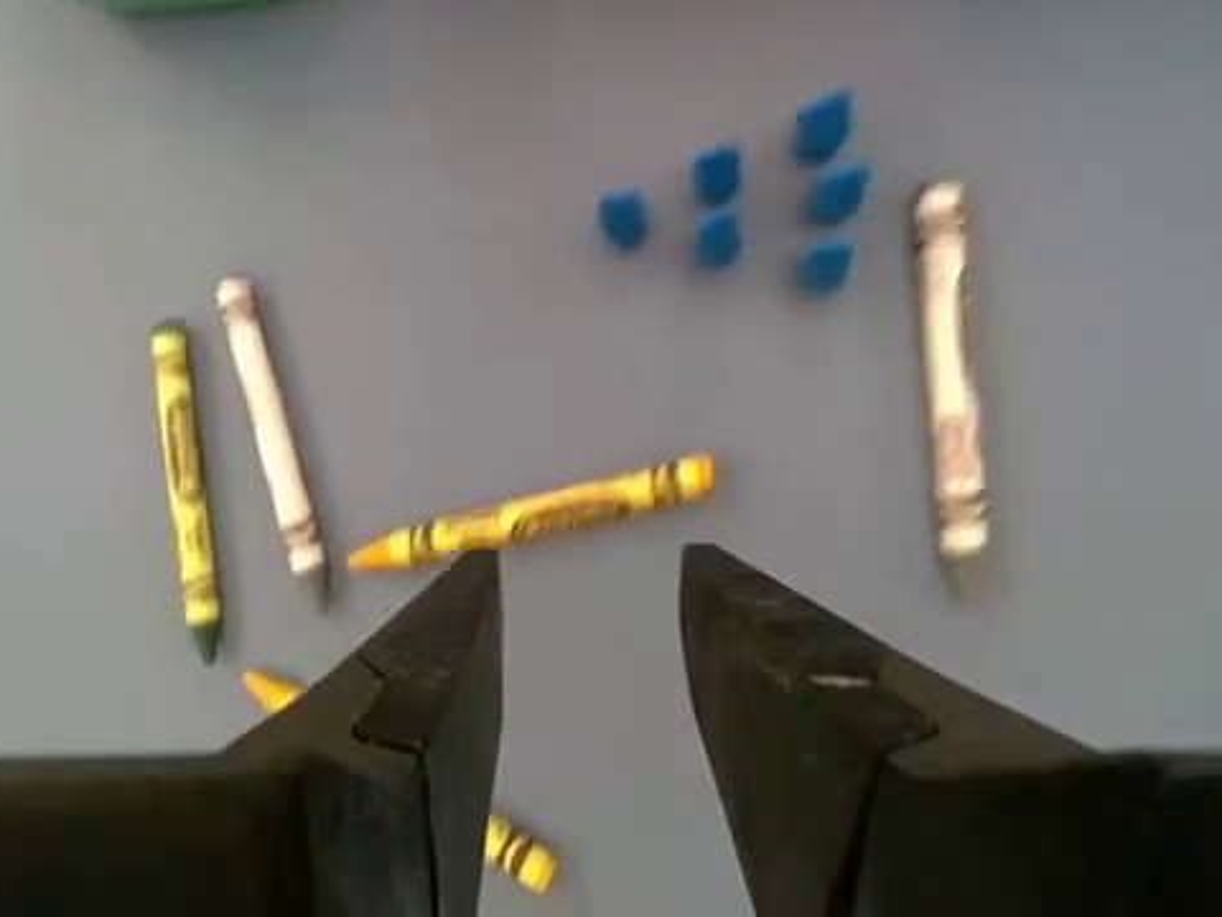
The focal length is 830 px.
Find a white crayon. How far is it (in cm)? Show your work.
Pixel: (948, 370)
Endpoints: (935, 182), (964, 560)
Size in the image = sqrt((964 - 935)**2 + (560 - 182)**2) = 379 px
True size ~ 8.0 cm
Depth = focal length * true size / size in the image = 830 * 8.0 / 379 = 17.5 cm
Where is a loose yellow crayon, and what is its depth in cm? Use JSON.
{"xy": [538, 518], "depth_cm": 19.5}
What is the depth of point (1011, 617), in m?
0.175
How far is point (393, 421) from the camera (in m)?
0.210
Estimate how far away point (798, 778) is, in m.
0.072
